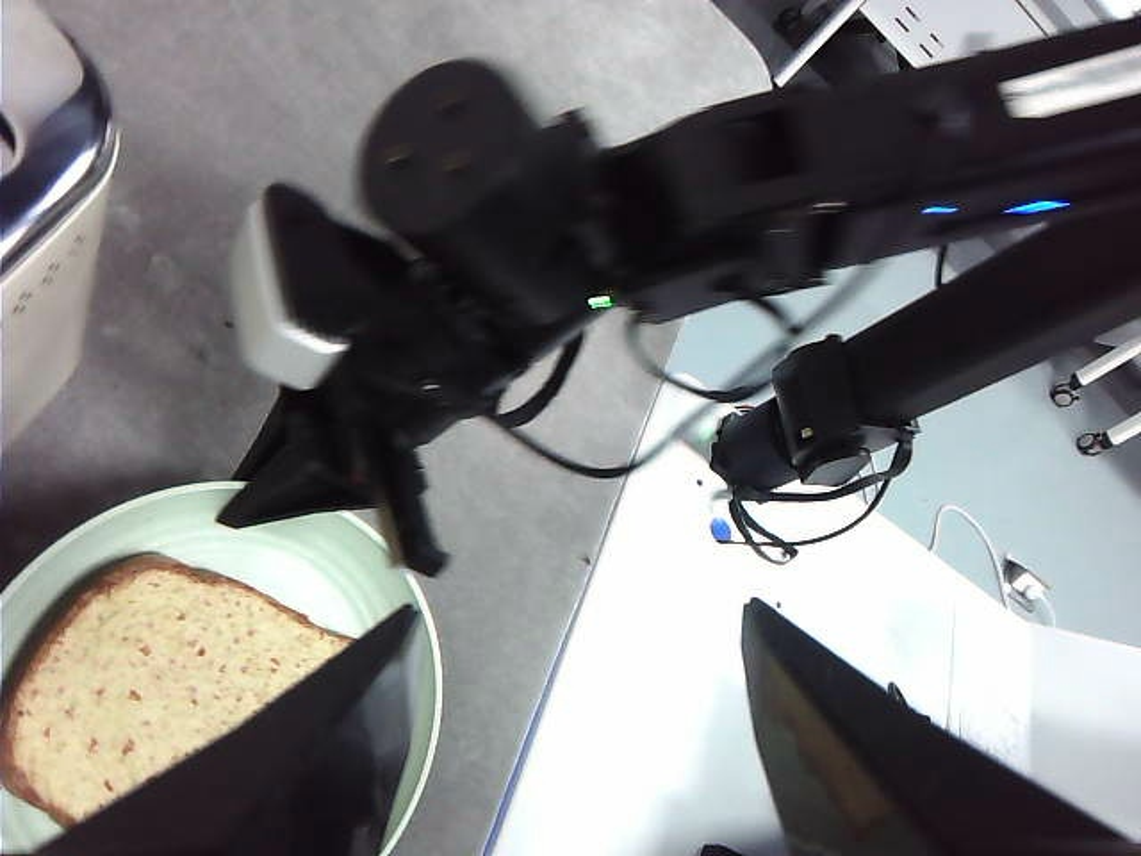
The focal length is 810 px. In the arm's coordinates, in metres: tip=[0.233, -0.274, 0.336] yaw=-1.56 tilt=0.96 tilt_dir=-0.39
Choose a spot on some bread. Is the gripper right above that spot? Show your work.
Bread: pixel (168, 651)
Where the gripper would land: (247, 792)
Offset right in the image ≈ -0.046 m
Offset up in the image ≈ 0.054 m
Image right, in the arm's axes = (cos(yaw), sin(yaw)) = (cos(-1.56), sin(-1.56)) = (0.011, -1.000)
Image up, in the arm's axes = (-sin(yaw), cos(yaw)) = (1.000, 0.011)
Move = offset right × image right + offset up × image up = -0.046 × (0.011, -1.000) + 0.054 × (1.000, 0.011) = (0.053, 0.047) m
Target = tip + move = (0.233, -0.274) + (0.053, 0.047) = (0.286, -0.227) m
Length of the move = √(0.053² + 0.047²) = 0.071 m
Lined up (within 0.02 m)? 0.071 ≥ 0.02, so no
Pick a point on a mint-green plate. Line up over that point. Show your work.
Mint-green plate: pixel (318, 562)
Where the gripper would land: (247, 792)
Offset right in the image ≈ 0.013 m
Offset up in the image ≈ 0.108 m
Image right, in the arm's axes = (cos(yaw), sin(yaw)) = (cos(-1.56), sin(-1.56)) = (0.011, -1.000)
Image up, in the arm's axes = (-sin(yaw), cos(yaw)) = (1.000, 0.011)
Move = offset right × image right + offset up × image up = 0.013 × (0.011, -1.000) + 0.108 × (1.000, 0.011) = (0.108, -0.012) m
Target = tip + move = (0.233, -0.274) + (0.108, -0.012) = (0.341, -0.286) m
Length of the move = √(0.108² + (-0.012)²) = 0.109 m
Already lined up (within 0.02 m)? 0.109 ≥ 0.02, so no
